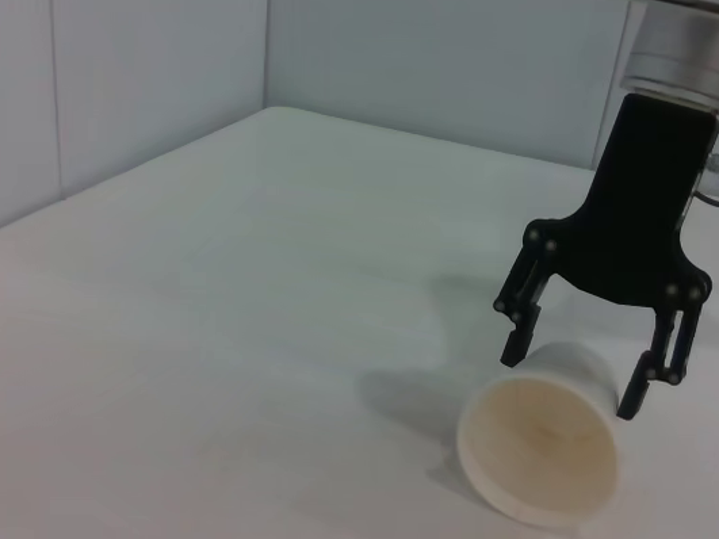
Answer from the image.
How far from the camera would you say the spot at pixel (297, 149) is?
Approx. 83.6 cm.
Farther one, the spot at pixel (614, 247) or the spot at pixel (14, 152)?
The spot at pixel (14, 152).
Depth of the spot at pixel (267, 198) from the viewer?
Approx. 70.6 cm.
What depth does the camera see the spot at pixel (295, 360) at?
Approx. 48.4 cm.
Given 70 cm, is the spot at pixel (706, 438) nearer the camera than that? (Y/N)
Y.
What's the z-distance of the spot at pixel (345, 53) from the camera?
Approx. 90.6 cm.
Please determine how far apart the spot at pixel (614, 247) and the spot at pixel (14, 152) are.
Approx. 42.8 cm.
